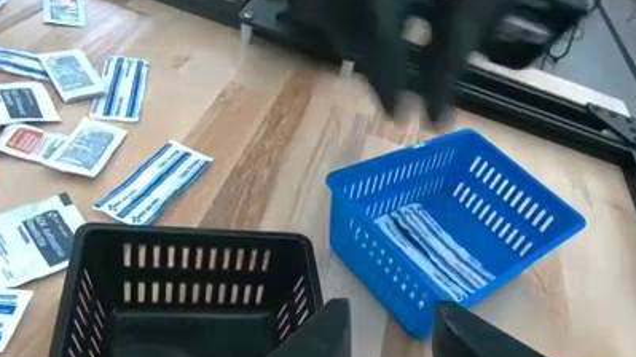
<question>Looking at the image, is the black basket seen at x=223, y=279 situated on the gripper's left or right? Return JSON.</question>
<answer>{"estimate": "left"}</answer>
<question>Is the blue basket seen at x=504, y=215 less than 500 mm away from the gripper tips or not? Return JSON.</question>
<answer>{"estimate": true}</answer>
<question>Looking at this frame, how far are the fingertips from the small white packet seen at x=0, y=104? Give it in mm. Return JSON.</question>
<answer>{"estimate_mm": 368}</answer>
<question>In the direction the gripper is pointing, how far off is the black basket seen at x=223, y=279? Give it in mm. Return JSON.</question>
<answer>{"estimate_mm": 154}</answer>
